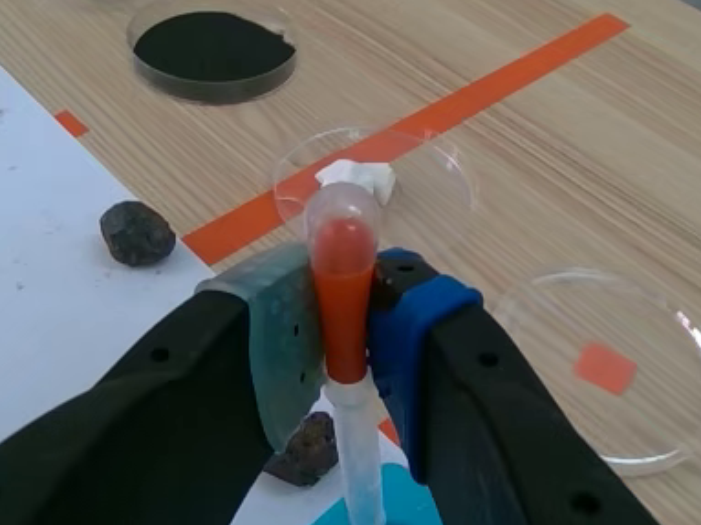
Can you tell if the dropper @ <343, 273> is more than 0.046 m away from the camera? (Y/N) Y
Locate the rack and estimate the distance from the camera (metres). I can't see the rack here.
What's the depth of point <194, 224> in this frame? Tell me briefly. It's about 0.311 m away.
